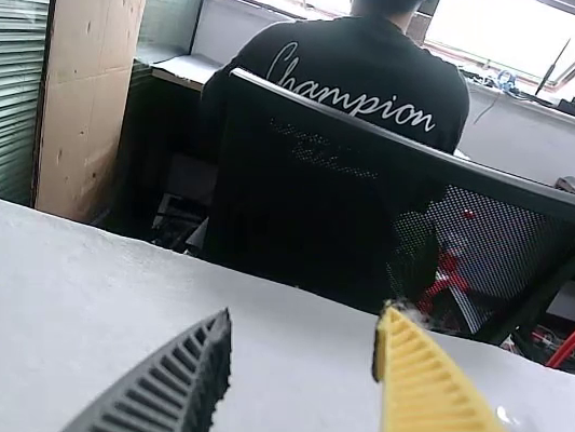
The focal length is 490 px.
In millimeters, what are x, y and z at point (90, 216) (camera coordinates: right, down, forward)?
(-570, 2, 1388)

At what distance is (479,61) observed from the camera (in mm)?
2449

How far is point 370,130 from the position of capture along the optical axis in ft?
1.526

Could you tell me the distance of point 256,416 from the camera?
1.121 ft

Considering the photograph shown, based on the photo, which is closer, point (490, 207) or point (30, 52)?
point (490, 207)

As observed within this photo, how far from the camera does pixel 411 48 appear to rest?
85.1 centimetres

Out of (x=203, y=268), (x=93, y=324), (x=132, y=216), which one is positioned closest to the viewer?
(x=93, y=324)

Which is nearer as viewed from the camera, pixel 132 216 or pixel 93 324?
pixel 93 324

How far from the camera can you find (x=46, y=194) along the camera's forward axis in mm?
1059

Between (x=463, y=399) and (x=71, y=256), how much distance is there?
1.362 ft

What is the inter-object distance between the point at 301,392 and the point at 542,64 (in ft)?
8.346

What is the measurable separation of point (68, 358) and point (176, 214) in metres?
1.829

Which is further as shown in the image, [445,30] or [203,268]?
[445,30]

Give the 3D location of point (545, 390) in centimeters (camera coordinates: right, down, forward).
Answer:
(25.5, 17.2, 48.9)

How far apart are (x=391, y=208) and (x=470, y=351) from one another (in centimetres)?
16.9

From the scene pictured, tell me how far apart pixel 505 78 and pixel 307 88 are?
1.903m

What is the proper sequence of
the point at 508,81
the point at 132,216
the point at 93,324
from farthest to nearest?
the point at 508,81 → the point at 132,216 → the point at 93,324

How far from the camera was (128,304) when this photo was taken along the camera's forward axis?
0.407 metres

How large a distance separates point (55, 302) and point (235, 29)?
1875mm

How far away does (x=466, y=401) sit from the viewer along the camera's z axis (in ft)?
0.330

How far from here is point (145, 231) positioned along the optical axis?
78.84 inches

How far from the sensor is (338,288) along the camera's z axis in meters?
0.616

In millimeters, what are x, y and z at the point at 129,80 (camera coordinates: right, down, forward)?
(-450, -386, 1380)
